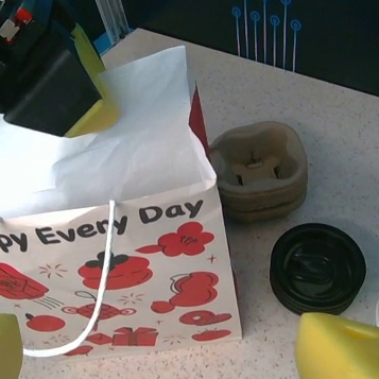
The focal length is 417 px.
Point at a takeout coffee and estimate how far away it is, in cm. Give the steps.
Location: (317, 268)
Endpoints: (270, 269), (366, 269)
Span in pixels = 366 − 270 = 96 px
Physical span ≈ 9.2 cm
Depth = focal length × physical span ÷ span in pixels = 417 × 9.2 ÷ 96 = 40.0 cm
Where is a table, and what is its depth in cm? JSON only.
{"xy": [330, 122], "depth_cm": 61.1}
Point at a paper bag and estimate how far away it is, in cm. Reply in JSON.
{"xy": [128, 239], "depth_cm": 28.9}
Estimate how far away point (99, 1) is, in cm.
88.3
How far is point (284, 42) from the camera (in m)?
0.674
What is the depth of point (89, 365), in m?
0.464
